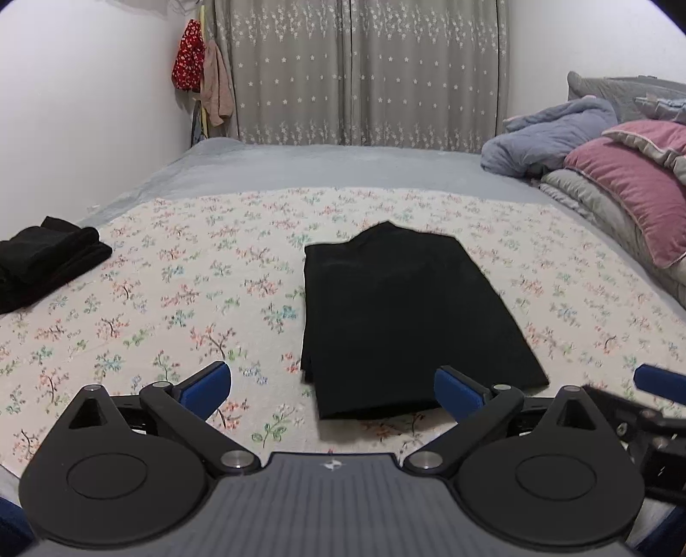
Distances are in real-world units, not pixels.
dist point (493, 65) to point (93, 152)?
About 274.2 centimetres
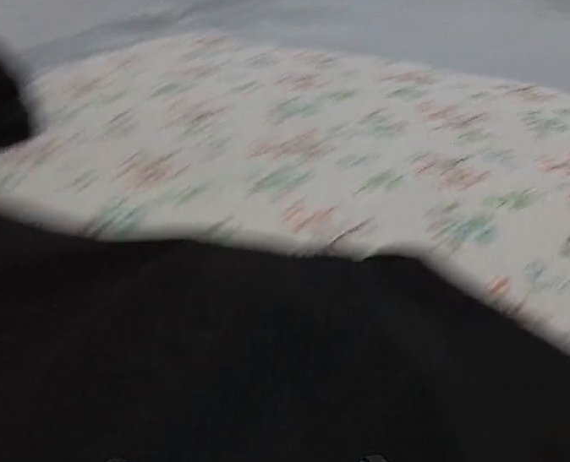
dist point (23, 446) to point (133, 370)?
About 5.5 centimetres
